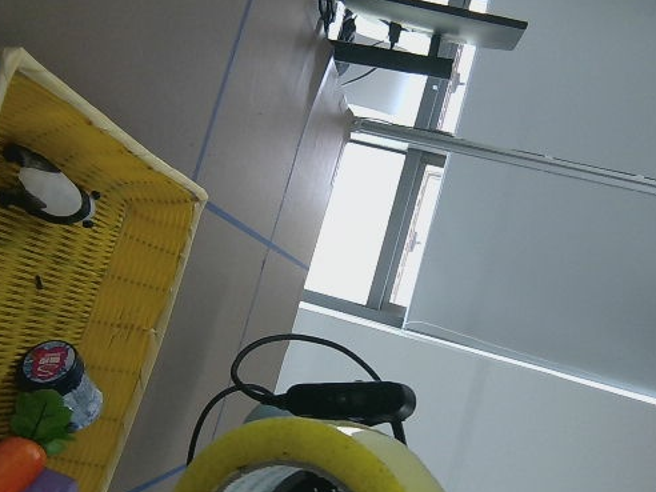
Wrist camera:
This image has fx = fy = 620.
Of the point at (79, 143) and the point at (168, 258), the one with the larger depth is the point at (168, 258).
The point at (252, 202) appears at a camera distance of 100.1 cm.
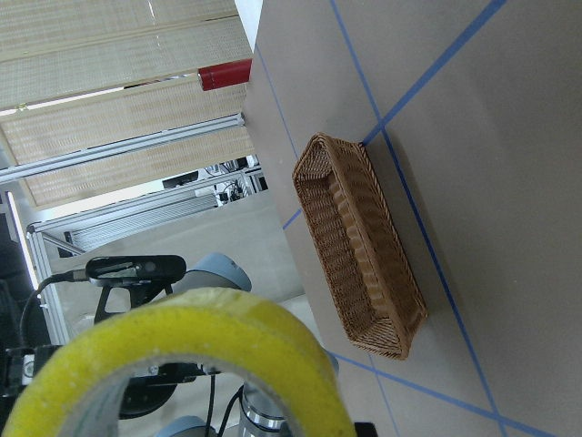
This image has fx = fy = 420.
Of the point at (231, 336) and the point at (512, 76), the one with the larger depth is the point at (512, 76).
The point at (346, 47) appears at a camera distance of 59.4 cm.
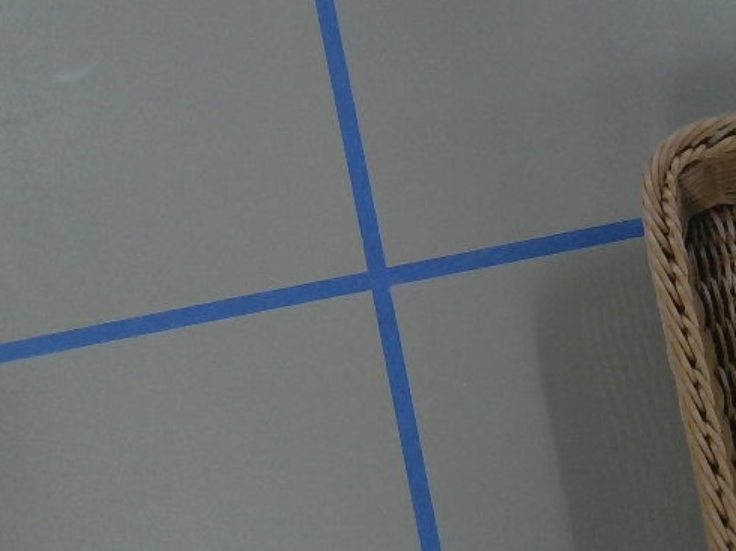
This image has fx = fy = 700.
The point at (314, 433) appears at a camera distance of 37.8 cm.
